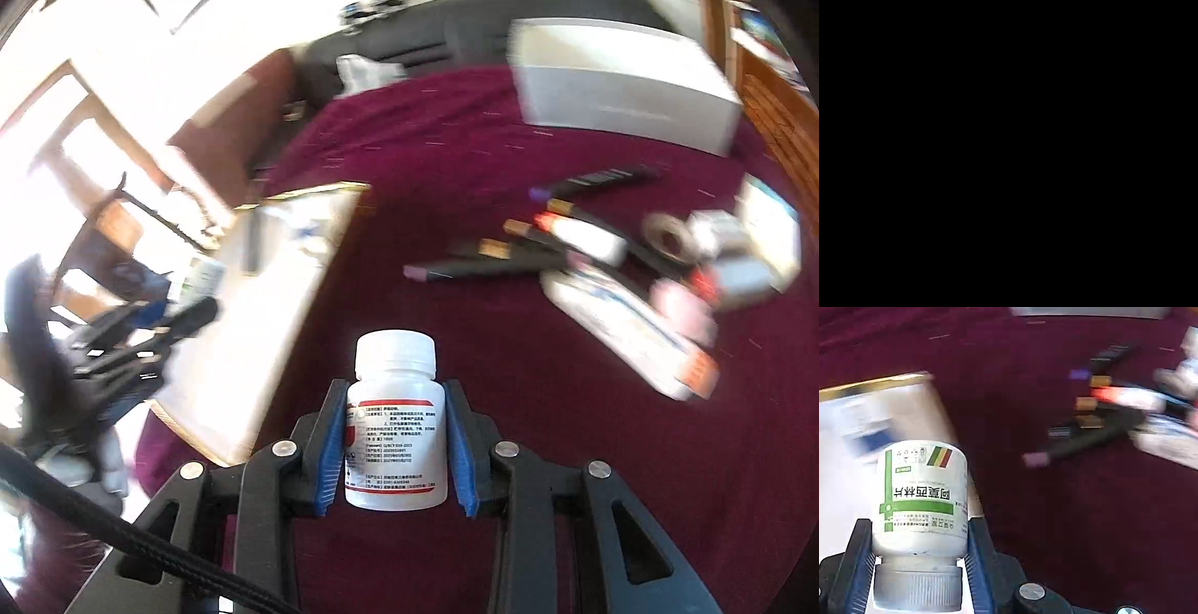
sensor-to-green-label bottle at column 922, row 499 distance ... 0.11m
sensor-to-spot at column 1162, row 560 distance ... 0.26m
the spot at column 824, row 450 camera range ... 0.27m
